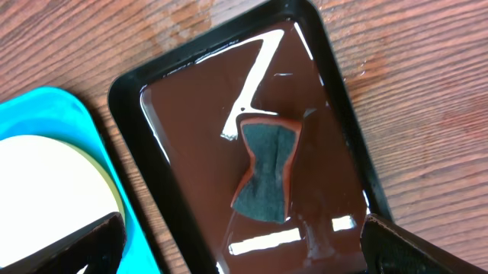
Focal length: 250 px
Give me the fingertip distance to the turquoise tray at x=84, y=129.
about 9.7 inches
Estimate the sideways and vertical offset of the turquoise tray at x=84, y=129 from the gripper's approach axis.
left by 6.8 inches, down by 1.3 inches
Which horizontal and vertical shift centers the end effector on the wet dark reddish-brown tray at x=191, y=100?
left by 2.0 inches, up by 0.1 inches
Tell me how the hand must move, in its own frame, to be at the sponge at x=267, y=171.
right by 0.8 inches, down by 1.9 inches, forward by 4.4 inches
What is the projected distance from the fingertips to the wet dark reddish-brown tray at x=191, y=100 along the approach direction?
about 6.3 inches
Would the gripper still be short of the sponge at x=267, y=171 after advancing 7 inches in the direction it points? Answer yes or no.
no
